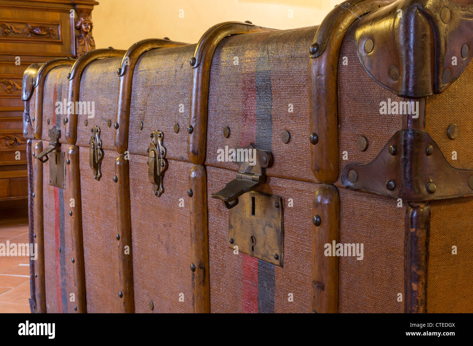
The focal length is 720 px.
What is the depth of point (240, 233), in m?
0.921
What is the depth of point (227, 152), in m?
0.934
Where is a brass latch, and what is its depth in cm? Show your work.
Position in the image: (157, 162)
Edge pixels: (156, 130), (158, 197)
Span in the image = √((158 − 156)² + (197 − 130)²) = 67 px
Physical span ≈ 9.7 cm
Depth = focal length × physical span / span in the image = 720 × 9.7 / 67 = 104.2 cm
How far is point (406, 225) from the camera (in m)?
0.760
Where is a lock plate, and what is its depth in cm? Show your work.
Position in the image: (258, 227)
Edge pixels: (249, 192), (270, 262)
Span in the image = √((270 − 249)² + (262 − 192)²) = 73 px
Physical span ≈ 9.2 cm
Depth = focal length × physical span / span in the image = 720 × 9.2 / 73 = 90.7 cm
